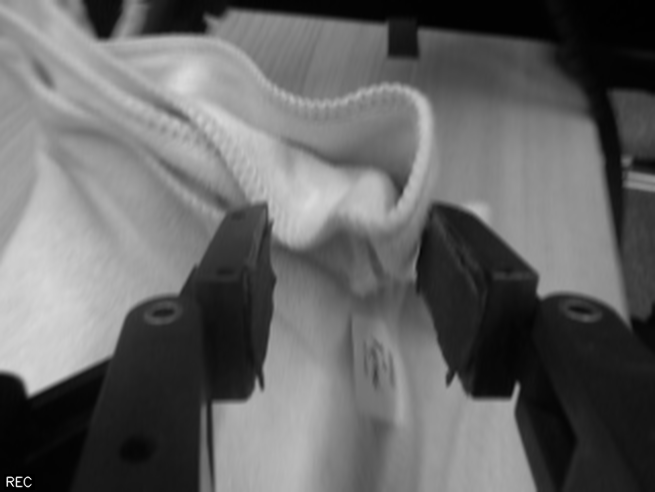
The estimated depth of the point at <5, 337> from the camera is one hundred seventy-three millimetres.
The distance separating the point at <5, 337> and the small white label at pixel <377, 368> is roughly one hundred forty-eight millimetres.
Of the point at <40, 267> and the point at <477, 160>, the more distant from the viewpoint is the point at <477, 160>.
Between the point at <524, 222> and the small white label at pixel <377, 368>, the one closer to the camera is the small white label at pixel <377, 368>.
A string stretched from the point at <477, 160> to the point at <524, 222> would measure forty-six millimetres.
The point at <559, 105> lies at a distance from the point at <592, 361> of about two hundred sixty millimetres.
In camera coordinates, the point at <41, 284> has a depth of one hundred eighty-four millimetres.
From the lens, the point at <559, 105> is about two hundred seventy-six millimetres away.
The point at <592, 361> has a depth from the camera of sixty-two millimetres.
